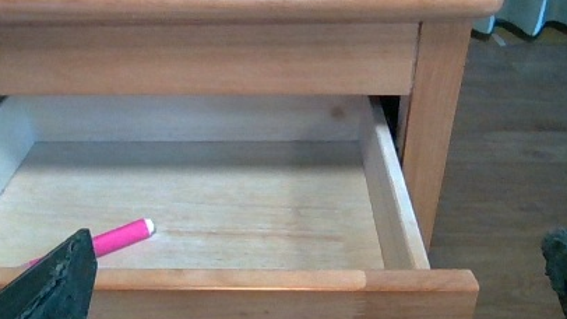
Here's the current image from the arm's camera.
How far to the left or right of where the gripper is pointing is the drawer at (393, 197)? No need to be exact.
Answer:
8 cm right
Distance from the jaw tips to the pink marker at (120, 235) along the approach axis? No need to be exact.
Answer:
25 cm
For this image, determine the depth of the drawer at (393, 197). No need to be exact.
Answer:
38 cm
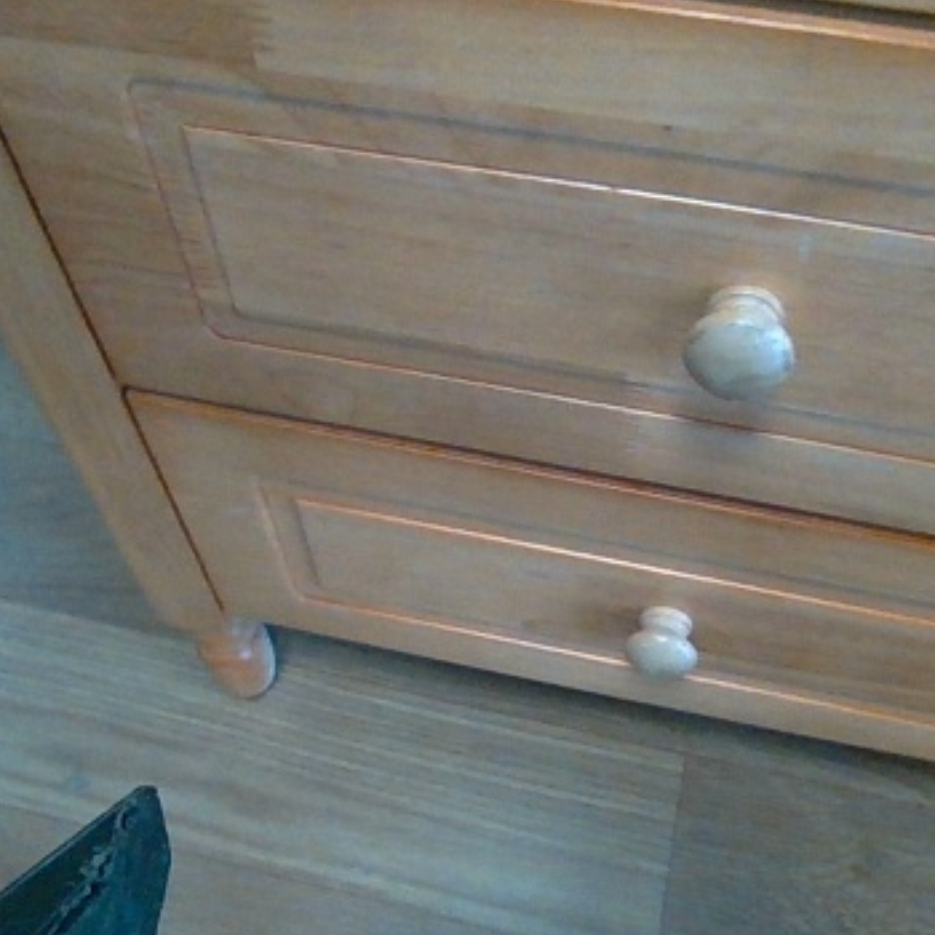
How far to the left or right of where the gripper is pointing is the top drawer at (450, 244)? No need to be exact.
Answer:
2 cm left
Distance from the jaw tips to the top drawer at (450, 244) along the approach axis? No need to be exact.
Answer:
18 cm
